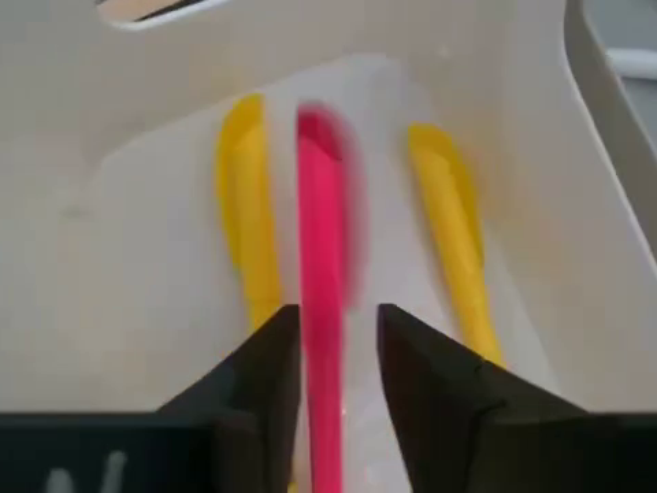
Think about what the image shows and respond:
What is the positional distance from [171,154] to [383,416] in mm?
109

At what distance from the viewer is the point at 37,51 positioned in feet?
0.265

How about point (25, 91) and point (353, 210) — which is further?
point (353, 210)

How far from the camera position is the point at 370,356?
146 mm

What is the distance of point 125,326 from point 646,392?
0.149 meters

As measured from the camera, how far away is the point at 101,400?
12.7 cm

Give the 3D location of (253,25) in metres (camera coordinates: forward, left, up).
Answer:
(0.110, 0.019, 0.056)

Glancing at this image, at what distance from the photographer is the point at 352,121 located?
5.85 inches

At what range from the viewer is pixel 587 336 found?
0.440 ft

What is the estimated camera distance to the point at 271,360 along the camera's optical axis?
7.3cm

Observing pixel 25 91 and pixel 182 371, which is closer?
pixel 25 91

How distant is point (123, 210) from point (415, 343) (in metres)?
0.099

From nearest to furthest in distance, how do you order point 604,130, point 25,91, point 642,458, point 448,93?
point 642,458 → point 25,91 → point 448,93 → point 604,130

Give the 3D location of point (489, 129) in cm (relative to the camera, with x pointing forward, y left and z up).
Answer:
(13.4, -4.7, 3.5)

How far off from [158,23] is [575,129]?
0.329 feet

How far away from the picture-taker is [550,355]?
0.153m

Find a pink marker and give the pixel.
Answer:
(323, 206)

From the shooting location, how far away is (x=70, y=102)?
3.91 inches
